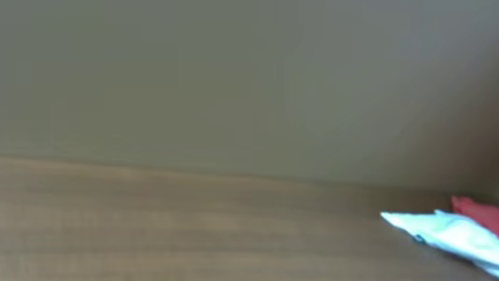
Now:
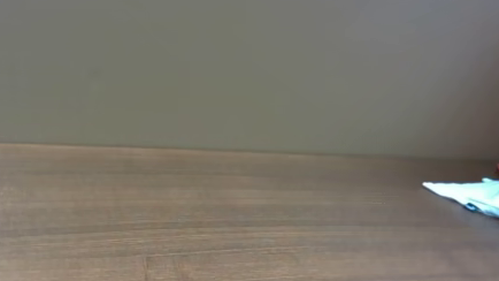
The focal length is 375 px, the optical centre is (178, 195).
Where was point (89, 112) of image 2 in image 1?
[79, 133]
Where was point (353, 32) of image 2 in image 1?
[326, 75]
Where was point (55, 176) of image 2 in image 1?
[46, 194]
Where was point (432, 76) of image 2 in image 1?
[396, 116]
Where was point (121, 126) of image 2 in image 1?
[109, 146]
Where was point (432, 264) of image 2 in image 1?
out of view
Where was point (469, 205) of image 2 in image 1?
[418, 237]
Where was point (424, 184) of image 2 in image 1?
[382, 214]
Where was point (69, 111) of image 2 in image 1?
[61, 131]
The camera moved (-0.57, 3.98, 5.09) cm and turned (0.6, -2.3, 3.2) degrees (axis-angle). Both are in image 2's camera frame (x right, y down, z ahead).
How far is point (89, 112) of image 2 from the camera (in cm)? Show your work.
In image 1: (79, 133)
Lens distortion: small
Corrected for the turn = (79, 133) rotated by (-0.6, 2.3, -3.2) degrees = (92, 143)
Shift in y = 143 - 112 = 31 px
Pixels from centre = 143 - 195 = -52 px
Depth = (focal length * move down - pixels from centre * move ahead) / shift = (375 * 3.98 - (-52) * 5.09) / 31 = (1492.5 - (-264.68)) / 31 = 1757.18 / 31 = 56.7 cm
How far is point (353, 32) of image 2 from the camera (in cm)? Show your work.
In image 1: (326, 75)
Lens distortion: small
Corrected for the turn = (326, 75) rotated by (-0.6, 2.3, -3.2) degrees = (336, 69)
Shift in y = 69 - 32 = 37 px
Pixels from centre = 69 - 195 = -126 px
Depth = (focal length * move down - pixels from centre * move ahead) / shift = (375 * 3.98 - (-126) * 5.09) / 37 = (1492.5 - (-641.34)) / 37 = 2133.84 / 37 = 57.7 cm
